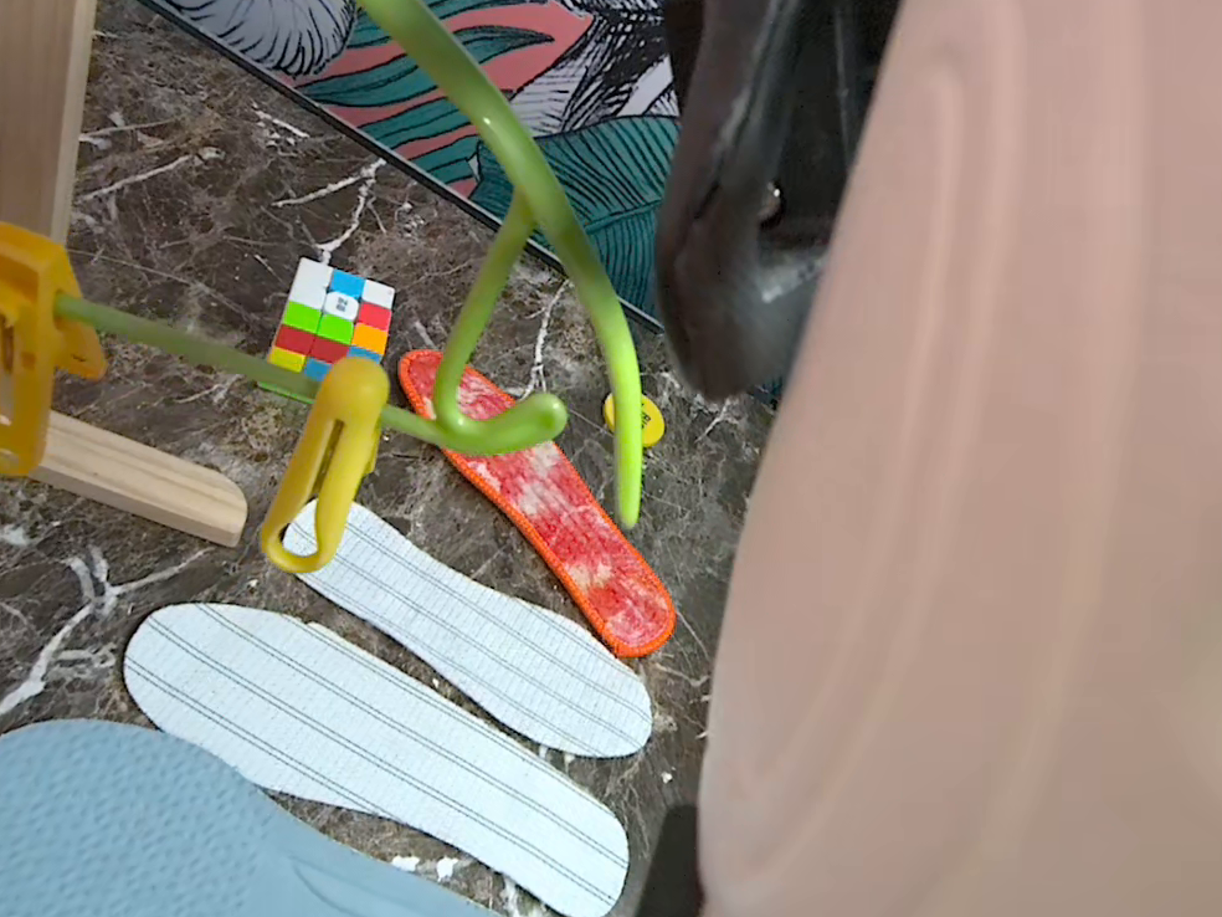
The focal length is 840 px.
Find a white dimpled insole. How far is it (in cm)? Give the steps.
Pixel: (251, 681)
Edge pixels: (144, 622), (619, 893)
Apparent size = √((619 - 144)² + (893 - 622)²) = 547 px
Actual size ≈ 25.4 cm
Depth = focal length · actual size / apparent size = 840 · 25.4 / 547 = 39.0 cm
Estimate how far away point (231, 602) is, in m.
0.412
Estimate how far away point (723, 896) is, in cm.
6.9
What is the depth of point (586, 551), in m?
0.532
